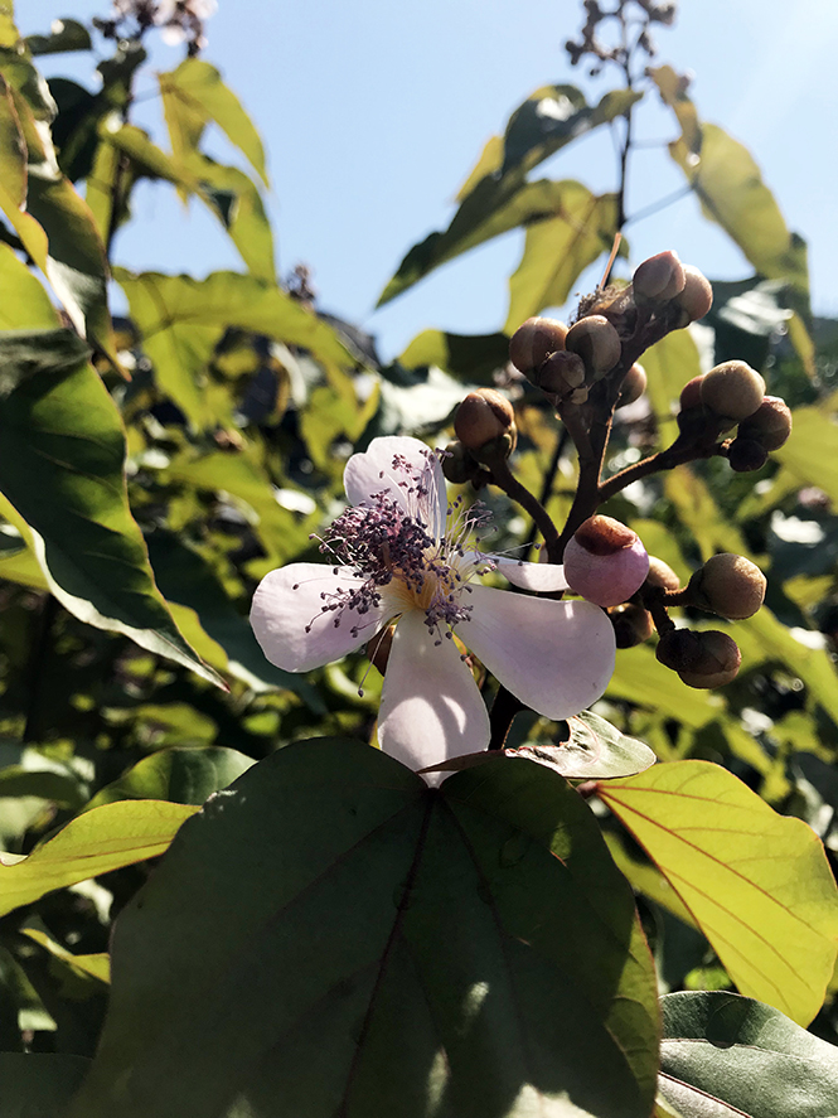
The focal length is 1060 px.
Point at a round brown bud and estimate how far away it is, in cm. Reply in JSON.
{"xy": [700, 657], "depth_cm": 13.8}
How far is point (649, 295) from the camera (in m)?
0.145
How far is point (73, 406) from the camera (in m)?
0.153
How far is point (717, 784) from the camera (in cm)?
13.7
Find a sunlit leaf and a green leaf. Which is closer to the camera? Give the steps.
Sunlit leaf: at (560, 248), depth ≈ 30.3 cm
Green leaf: at (509, 177), depth ≈ 25.6 cm
Compare the depths: 25.6 < 30.3
Answer: green leaf
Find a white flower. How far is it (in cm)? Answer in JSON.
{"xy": [430, 608], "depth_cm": 15.6}
